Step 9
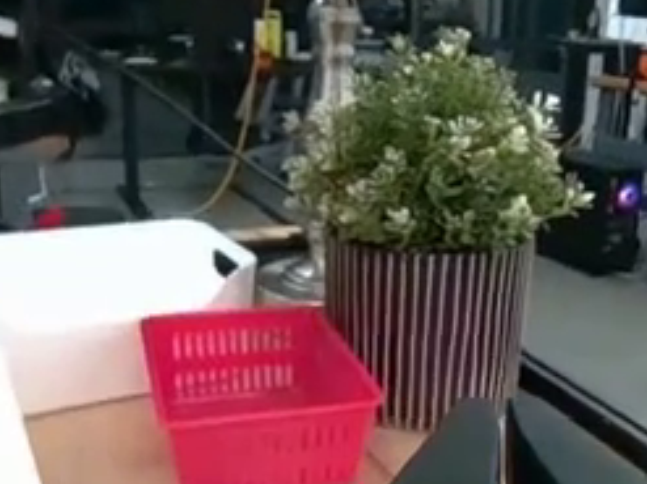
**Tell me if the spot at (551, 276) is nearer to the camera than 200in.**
yes

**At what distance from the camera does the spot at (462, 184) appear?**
18.5in

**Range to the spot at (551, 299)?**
129.4in

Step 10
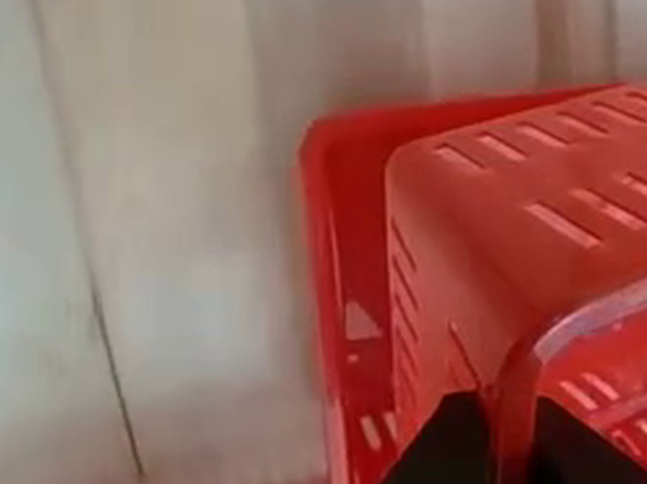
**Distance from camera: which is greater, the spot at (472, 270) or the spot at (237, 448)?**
the spot at (237, 448)

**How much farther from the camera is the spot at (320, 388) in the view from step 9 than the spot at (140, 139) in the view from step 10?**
12.3in

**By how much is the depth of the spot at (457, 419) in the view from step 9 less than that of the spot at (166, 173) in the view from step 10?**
5.0in

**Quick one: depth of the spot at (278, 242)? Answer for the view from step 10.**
9.2in

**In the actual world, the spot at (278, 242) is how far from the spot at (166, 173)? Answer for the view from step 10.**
1.3in

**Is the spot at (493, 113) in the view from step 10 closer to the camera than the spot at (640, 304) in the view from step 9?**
yes

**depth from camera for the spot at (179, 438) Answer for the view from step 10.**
9.7in

